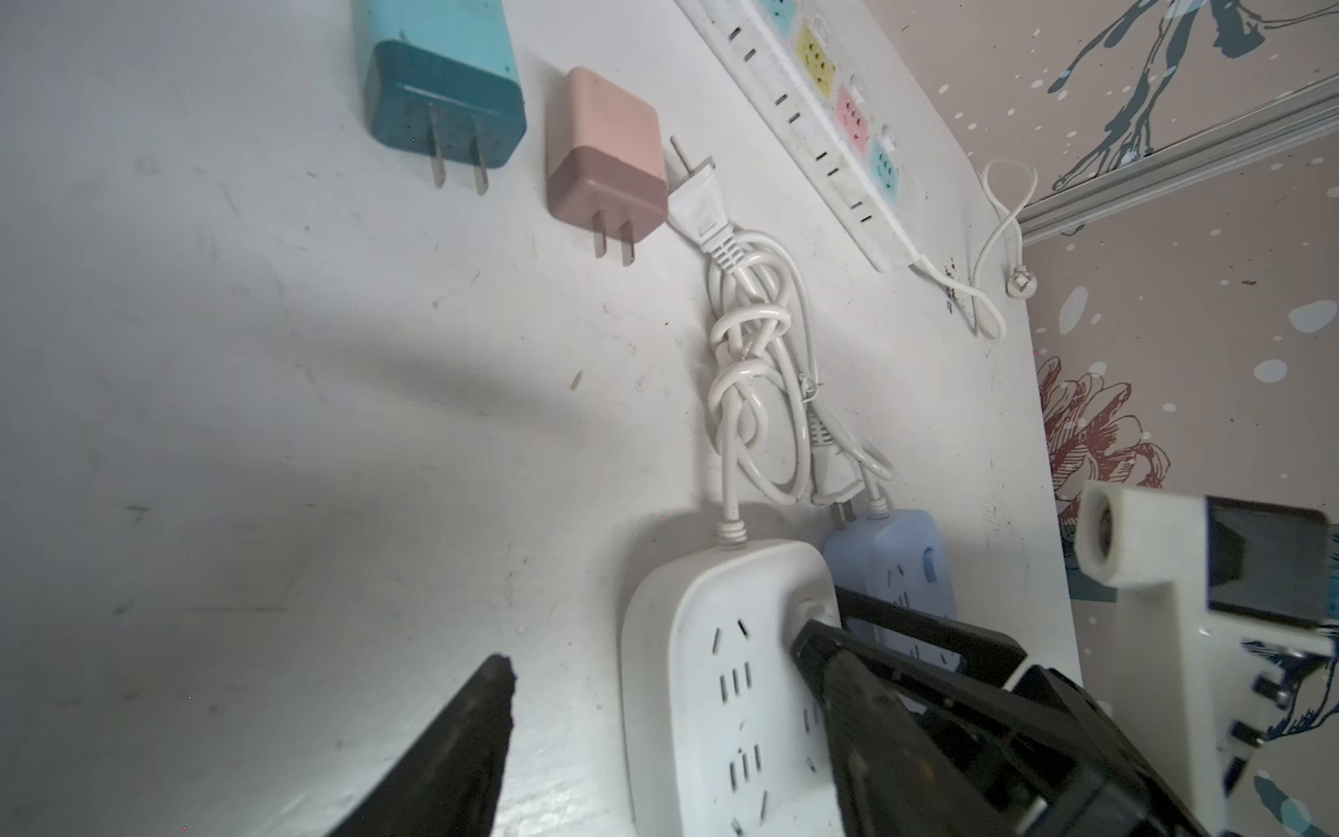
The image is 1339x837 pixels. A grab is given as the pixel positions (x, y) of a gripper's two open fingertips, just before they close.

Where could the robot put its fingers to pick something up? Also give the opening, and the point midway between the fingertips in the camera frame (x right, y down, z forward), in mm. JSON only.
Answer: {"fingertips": [[531, 203], [656, 236]], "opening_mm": 57, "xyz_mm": [-26, -68, 185]}

